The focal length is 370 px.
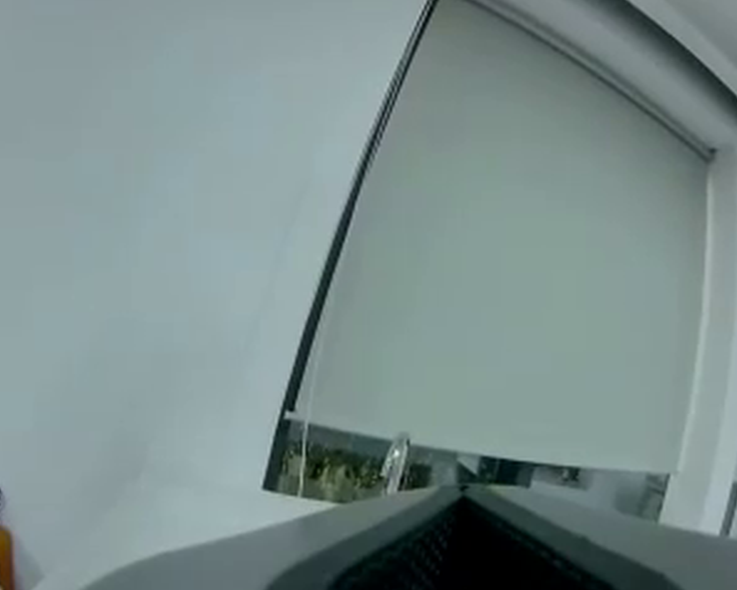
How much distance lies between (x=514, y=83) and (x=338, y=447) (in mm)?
1489

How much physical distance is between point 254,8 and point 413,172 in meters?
0.62

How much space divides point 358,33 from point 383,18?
0.10 meters

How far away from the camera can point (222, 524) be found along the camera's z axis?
0.65m

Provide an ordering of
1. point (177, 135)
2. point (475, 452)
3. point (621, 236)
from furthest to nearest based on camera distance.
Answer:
point (621, 236) → point (475, 452) → point (177, 135)

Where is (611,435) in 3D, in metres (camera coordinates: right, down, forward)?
(0.835, 0.503, 1.089)

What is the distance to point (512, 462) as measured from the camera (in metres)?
1.11

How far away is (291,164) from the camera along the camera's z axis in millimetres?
834

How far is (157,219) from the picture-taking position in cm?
77.5

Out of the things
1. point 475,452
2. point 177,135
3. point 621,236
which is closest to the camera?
point 177,135

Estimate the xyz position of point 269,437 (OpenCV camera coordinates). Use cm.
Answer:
(-21.3, 29.3, 76.6)

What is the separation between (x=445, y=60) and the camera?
1.13m

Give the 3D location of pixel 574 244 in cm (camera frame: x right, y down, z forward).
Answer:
(68.7, -18.0, 113.9)

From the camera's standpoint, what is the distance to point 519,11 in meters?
1.19

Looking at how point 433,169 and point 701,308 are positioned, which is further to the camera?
point 701,308

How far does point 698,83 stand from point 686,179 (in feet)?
1.58

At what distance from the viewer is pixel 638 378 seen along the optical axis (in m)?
1.13

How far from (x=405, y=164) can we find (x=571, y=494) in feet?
5.93

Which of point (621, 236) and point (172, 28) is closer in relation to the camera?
point (172, 28)

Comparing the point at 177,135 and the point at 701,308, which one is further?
the point at 701,308

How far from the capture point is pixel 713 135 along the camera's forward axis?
1259mm

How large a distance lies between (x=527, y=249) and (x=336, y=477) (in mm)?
1080

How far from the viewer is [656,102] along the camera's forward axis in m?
1.28
